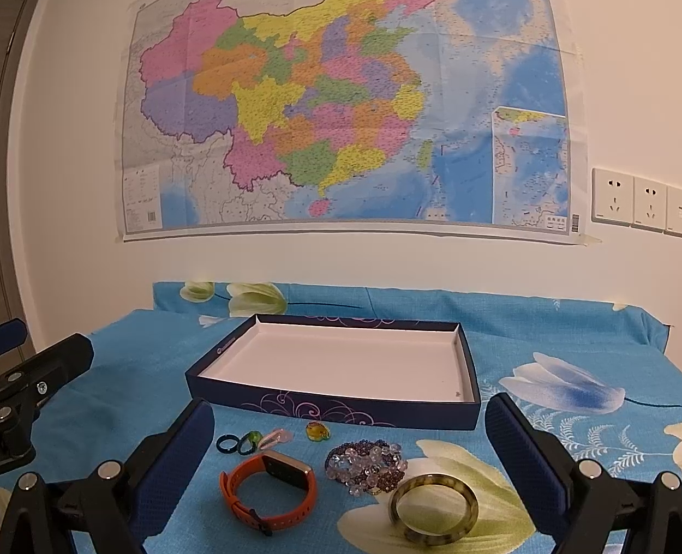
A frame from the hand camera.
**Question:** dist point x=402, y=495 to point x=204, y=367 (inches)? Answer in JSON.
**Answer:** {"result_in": 10.2}

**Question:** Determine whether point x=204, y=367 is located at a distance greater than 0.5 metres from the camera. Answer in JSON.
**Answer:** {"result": false}

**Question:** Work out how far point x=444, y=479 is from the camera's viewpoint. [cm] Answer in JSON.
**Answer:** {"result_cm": 20.6}

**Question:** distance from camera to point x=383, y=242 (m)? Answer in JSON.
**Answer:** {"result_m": 0.533}

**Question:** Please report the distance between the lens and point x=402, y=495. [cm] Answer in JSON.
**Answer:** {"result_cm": 20.1}

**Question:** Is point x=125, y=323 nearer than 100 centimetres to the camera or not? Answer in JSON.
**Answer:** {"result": true}

